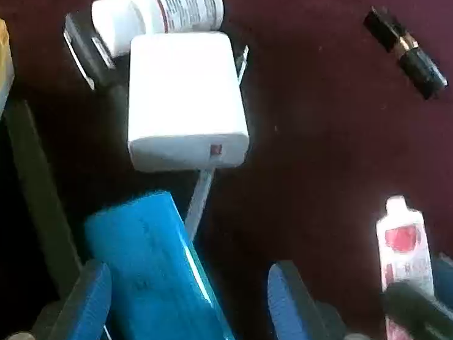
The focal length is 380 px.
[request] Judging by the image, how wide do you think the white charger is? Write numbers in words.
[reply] Forty-four millimetres
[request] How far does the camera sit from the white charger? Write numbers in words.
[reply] One hundred thirty-eight millimetres
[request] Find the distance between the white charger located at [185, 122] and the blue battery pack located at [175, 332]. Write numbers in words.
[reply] Seventy-five millimetres
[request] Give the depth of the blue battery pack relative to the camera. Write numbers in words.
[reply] One hundred seventeen millimetres
